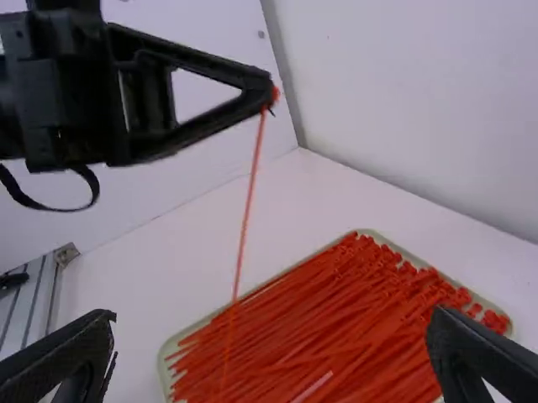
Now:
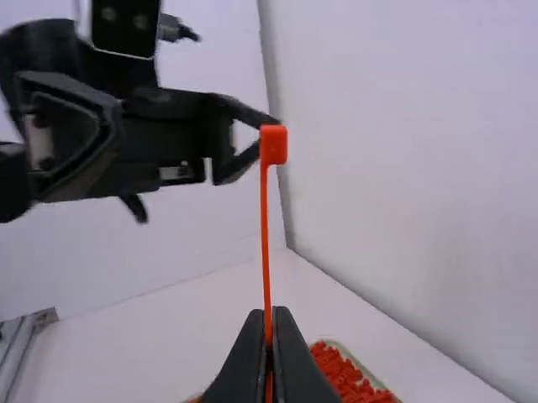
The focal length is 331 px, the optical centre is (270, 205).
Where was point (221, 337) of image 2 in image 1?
[246, 244]
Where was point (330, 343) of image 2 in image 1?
[363, 232]
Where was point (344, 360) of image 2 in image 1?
[380, 246]
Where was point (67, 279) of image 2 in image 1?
[76, 212]
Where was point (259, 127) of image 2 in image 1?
moved
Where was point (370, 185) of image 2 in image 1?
[390, 49]
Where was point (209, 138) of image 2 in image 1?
moved
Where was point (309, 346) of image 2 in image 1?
[340, 238]
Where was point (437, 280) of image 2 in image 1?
[479, 145]
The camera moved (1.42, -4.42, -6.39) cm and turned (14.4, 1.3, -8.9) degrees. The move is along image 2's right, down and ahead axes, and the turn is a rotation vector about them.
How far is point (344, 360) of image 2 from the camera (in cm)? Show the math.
Match in image 1: (380, 246)
Lens distortion: small
With the camera's turn undone = (380, 246) rotated by (-14.4, -1.3, 8.9) degrees = (364, 352)
Disparity in x = 364 − 344 = 20 px
Pixels from centre = 364 − 270 = 94 px
Depth = (focal length × move right − pixels from centre × move ahead) / disparity = (331 × 1.42 − 94 × (-6.39)) / 20 = (470.02 − (-600.66)) / 20 = 1070.68 / 20 = 53.5 cm
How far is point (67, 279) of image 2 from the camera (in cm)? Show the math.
Match in image 1: (76, 212)
Lens distortion: small
With the camera's turn undone = (76, 212) rotated by (-14.4, -1.3, 8.9) degrees = (55, 265)
Disparity in y = 265 − 279 = -14 px
Pixels from centre = 265 − 205 = 60 px
Depth = (focal length × move down − pixels from centre × move ahead) / disparity = (331 × (-4.42) − 60 × (-6.39)) / (-14) = (-1463.02 − (-383.4)) / (-14) = -1079.62 / (-14) = 77.1 cm
